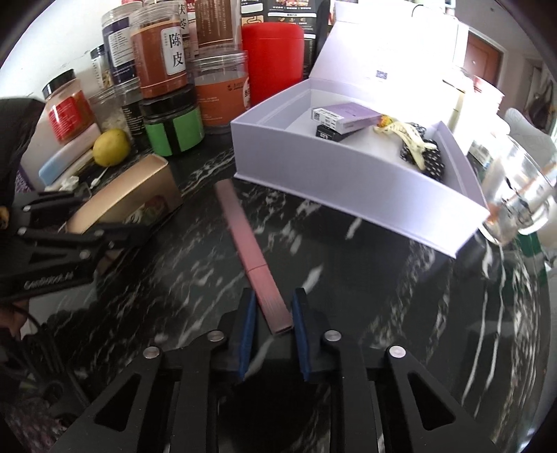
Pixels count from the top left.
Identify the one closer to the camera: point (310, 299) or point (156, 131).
Point (310, 299)

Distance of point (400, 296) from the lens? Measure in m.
0.125 m

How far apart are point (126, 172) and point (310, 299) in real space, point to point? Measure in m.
0.170 m

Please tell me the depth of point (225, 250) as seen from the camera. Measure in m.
0.149 m

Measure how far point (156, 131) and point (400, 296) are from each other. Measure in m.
0.279 m

